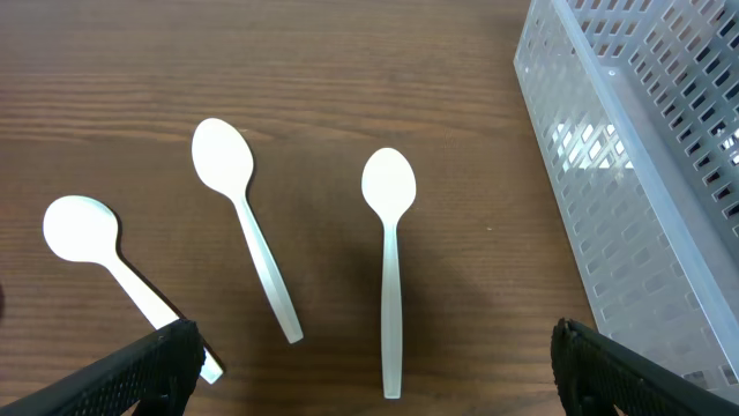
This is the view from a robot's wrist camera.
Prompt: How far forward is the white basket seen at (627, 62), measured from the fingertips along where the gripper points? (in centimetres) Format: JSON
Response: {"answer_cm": 29.1}

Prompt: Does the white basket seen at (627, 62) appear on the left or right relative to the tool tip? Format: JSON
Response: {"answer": "right"}

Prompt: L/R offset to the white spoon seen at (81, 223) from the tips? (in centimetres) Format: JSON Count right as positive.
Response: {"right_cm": -18.3}

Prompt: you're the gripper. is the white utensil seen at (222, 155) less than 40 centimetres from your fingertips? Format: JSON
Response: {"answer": true}

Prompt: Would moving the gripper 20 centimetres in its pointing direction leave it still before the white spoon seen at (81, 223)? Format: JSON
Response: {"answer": false}

